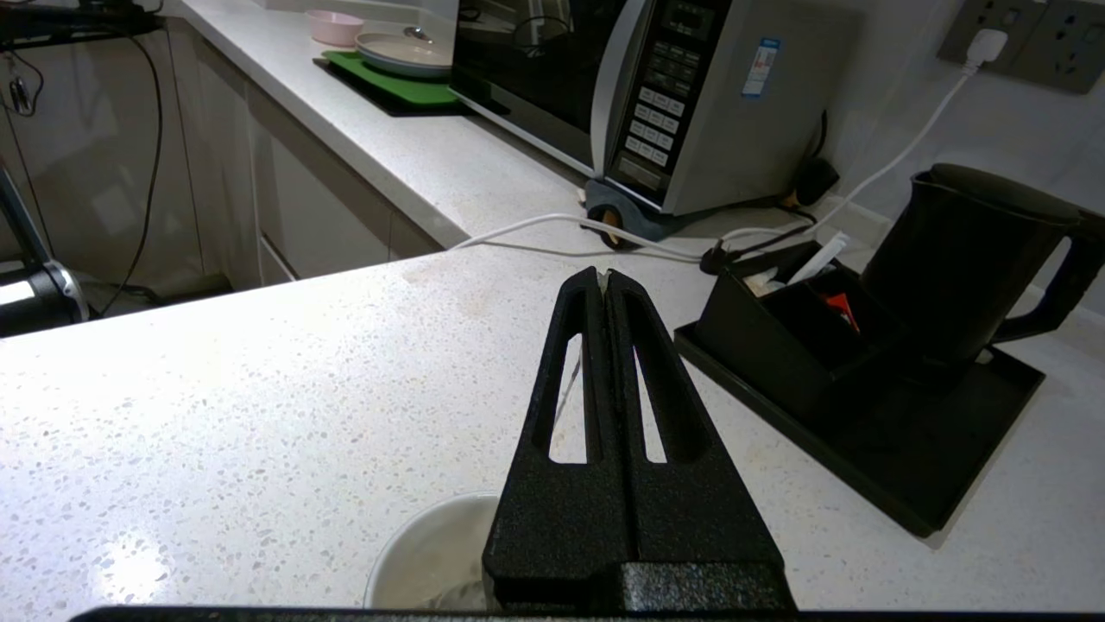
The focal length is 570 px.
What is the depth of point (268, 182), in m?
1.15
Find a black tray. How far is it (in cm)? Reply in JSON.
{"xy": [907, 450], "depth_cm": 45.5}
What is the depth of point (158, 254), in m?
1.48
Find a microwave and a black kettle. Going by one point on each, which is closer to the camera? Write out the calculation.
Microwave: pixel (666, 92), depth ≈ 63.5 cm
Black kettle: pixel (980, 230), depth ≈ 47.5 cm
Depths: 47.5 < 63.5
Closer: black kettle
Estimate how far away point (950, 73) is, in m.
0.73
